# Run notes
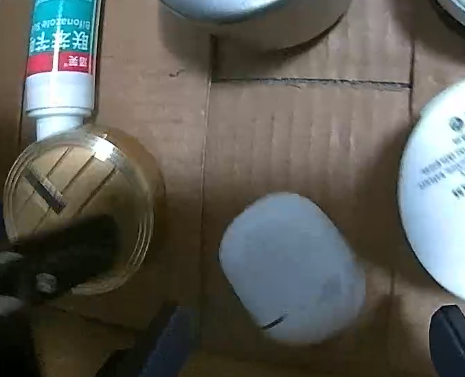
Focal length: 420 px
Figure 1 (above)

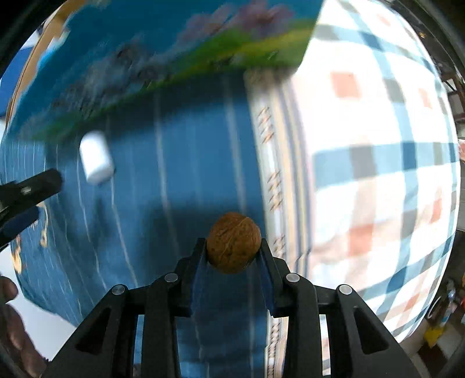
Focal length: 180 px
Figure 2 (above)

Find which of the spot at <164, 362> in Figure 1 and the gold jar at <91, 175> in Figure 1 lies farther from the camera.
gold jar at <91, 175> in Figure 1
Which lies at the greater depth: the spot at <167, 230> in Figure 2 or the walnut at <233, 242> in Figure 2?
spot at <167, 230> in Figure 2
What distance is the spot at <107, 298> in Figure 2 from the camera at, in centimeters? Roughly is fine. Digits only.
5
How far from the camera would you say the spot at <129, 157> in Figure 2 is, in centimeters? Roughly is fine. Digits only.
15
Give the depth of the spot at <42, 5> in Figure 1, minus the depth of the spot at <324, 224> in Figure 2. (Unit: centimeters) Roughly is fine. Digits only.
3
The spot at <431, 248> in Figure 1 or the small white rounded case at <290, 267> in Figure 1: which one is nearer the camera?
spot at <431, 248> in Figure 1
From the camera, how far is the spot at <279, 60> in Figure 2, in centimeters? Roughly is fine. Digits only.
11
